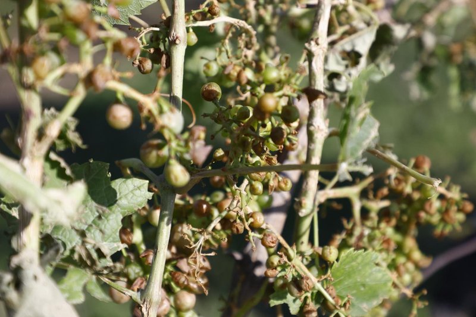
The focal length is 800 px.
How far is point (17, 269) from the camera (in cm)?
35.0
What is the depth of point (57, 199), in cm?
32.9
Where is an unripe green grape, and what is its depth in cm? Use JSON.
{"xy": [176, 174], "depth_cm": 37.1}
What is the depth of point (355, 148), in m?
0.36
